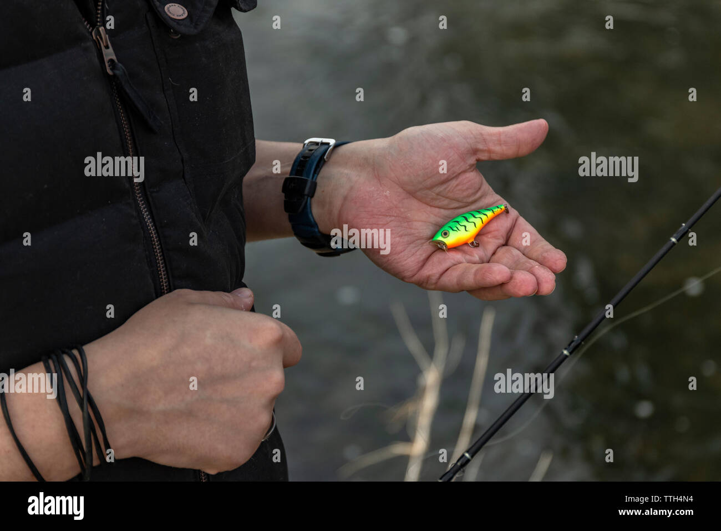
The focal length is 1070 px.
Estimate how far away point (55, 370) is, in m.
0.44
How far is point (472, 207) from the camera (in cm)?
66.3
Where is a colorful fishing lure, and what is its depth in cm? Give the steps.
Location: (466, 228)
Edges: (435, 245), (507, 205)
Size in the image = √((507 − 435)² + (245 − 205)²) = 82 px
Real size ≈ 4.9 cm
Distance = focal length × real size / size in the image = 1070 × 4.9 / 82 = 63.9 cm
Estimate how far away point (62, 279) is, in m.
0.45
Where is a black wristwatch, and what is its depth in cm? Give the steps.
Location: (305, 191)
Edges: (307, 139), (316, 252)
Size in the image = √((316 − 307)² + (252 − 139)²) = 113 px
Real size ≈ 6.6 cm
Distance = focal length × real size / size in the image = 1070 × 6.6 / 113 = 62.5 cm
